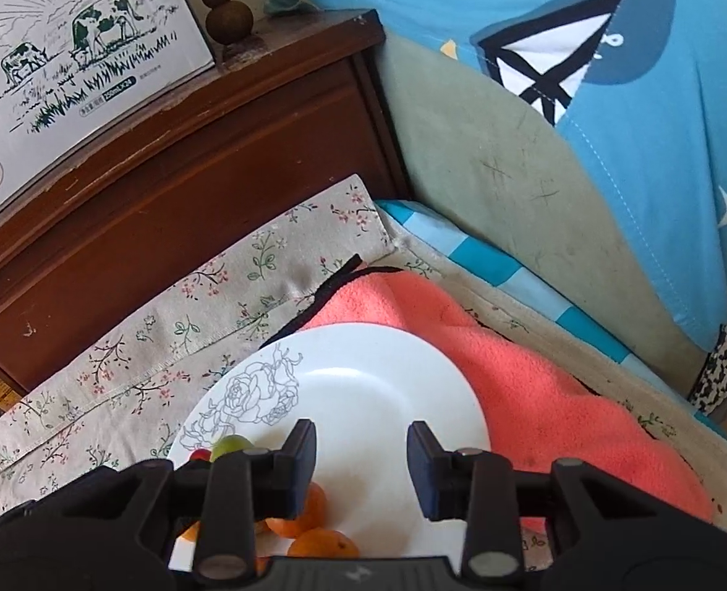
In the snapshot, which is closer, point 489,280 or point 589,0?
point 589,0

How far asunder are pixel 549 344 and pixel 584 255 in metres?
0.059

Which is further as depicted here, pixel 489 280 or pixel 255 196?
pixel 255 196

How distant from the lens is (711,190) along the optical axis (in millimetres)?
150

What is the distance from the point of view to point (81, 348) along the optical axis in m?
0.374

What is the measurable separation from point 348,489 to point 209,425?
11.2cm

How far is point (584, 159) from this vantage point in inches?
8.03

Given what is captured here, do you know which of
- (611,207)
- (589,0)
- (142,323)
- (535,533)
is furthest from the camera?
(142,323)

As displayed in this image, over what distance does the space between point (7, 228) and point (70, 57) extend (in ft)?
0.494

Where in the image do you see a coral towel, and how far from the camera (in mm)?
[518,377], 224 mm

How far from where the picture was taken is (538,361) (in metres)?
0.225

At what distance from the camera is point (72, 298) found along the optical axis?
34.9 centimetres

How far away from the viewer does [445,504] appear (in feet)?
0.306

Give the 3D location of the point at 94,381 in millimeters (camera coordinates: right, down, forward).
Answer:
(-235, 72, 349)

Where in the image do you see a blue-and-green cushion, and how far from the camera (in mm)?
(580, 123), 195 mm

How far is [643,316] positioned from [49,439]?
0.485 m

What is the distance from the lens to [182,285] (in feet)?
1.202

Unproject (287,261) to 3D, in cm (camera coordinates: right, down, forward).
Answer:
(-6.4, -2.9, 38.6)

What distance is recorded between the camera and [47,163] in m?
0.322
